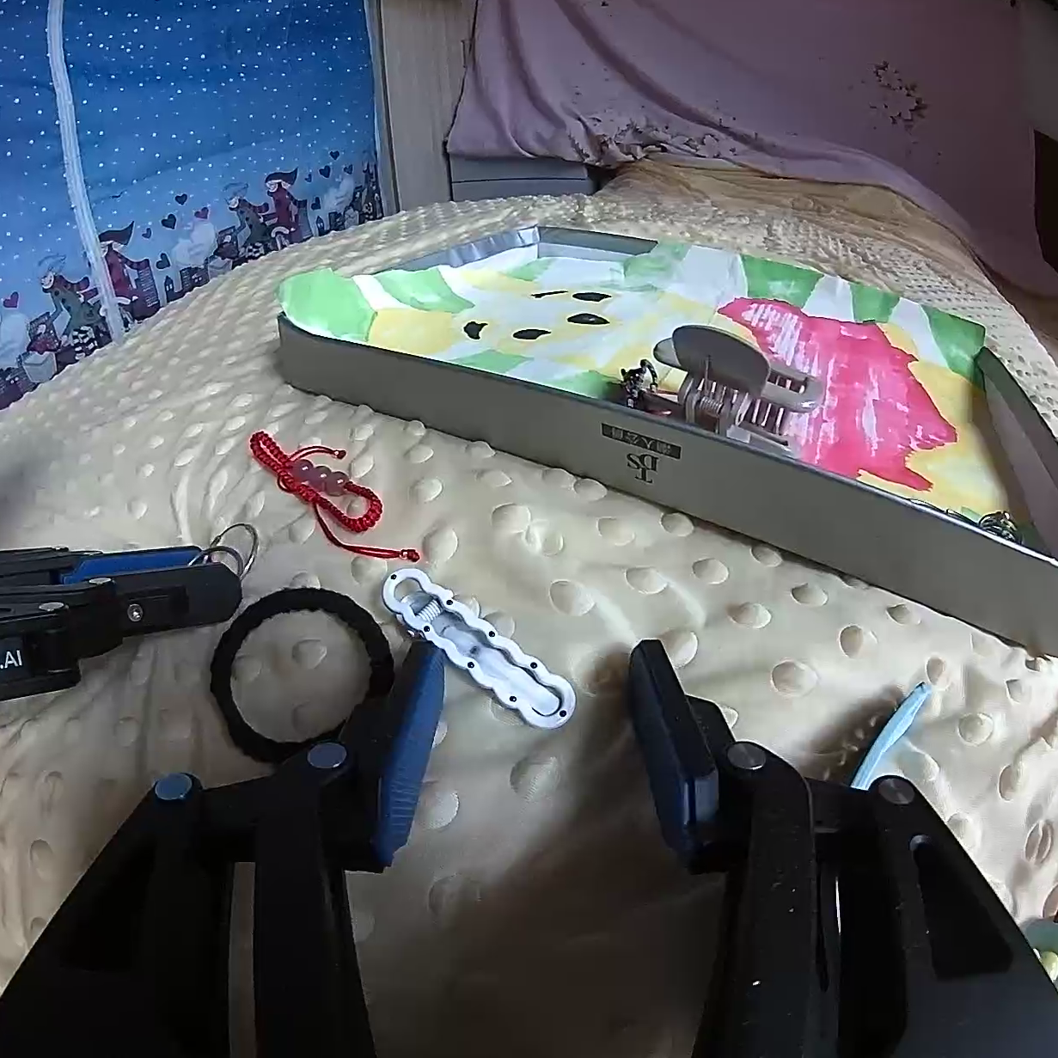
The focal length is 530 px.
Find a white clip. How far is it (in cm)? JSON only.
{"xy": [478, 651], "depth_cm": 12.1}
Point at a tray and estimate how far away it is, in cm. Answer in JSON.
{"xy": [698, 492], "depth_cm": 14.4}
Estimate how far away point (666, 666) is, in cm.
10.1
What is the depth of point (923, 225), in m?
0.724
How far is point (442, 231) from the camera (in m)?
0.450
